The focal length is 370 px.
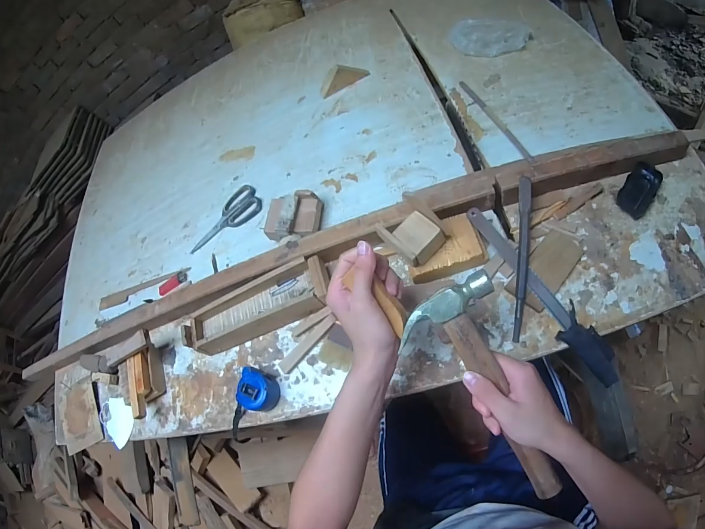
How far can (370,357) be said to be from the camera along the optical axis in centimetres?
36.6

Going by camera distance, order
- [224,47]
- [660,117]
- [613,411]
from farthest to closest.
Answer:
[224,47]
[660,117]
[613,411]

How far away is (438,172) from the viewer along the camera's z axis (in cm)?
59.6

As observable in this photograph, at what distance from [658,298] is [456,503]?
0.458 meters

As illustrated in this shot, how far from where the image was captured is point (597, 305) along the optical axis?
0.418 meters

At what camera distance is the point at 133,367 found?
59.3 cm

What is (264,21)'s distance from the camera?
4.453ft

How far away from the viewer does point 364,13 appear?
3.151ft

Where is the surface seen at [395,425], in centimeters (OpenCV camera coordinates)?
(9.7, 37.9, 80.4)

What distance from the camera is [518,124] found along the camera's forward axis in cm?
58.8

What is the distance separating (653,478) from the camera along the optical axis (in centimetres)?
77.2

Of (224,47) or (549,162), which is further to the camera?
(224,47)

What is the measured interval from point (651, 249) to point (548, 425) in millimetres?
328

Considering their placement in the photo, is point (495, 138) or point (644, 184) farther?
point (495, 138)

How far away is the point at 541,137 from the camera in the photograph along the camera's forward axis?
0.555 m

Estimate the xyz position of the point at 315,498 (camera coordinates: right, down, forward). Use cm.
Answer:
(-4.9, 26.7, 36.2)

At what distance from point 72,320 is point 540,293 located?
1158mm

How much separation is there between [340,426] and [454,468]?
362 mm

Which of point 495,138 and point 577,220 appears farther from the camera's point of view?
point 495,138

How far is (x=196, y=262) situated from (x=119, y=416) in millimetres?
387

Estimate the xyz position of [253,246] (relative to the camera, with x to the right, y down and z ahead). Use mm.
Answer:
(-186, -35, 672)

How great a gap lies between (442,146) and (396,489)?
66.2 cm

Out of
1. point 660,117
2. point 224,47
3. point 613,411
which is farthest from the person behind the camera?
point 224,47
